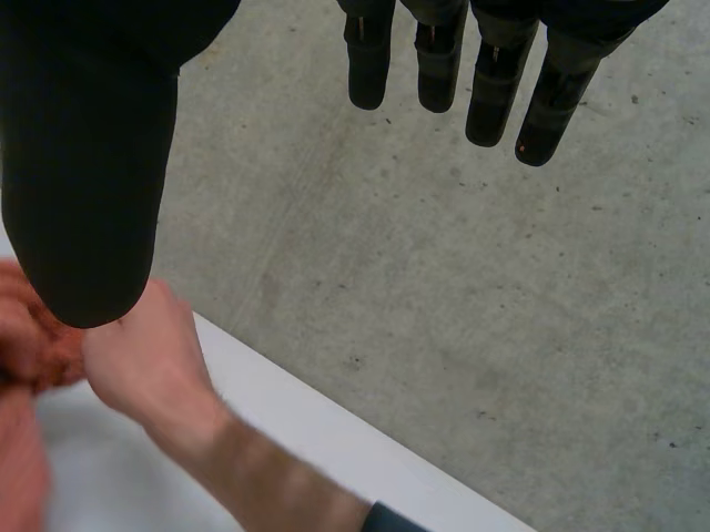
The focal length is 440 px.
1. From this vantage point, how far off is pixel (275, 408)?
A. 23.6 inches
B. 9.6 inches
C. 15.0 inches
A
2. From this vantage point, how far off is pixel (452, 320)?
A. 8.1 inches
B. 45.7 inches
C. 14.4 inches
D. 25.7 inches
D
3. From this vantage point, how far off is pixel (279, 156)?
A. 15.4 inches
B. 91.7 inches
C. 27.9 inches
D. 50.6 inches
C
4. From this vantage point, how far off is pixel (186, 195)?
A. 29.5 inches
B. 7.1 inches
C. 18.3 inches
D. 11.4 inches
A
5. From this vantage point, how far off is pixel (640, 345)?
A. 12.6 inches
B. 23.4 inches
B
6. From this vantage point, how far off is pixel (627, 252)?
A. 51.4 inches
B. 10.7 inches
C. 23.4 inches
C
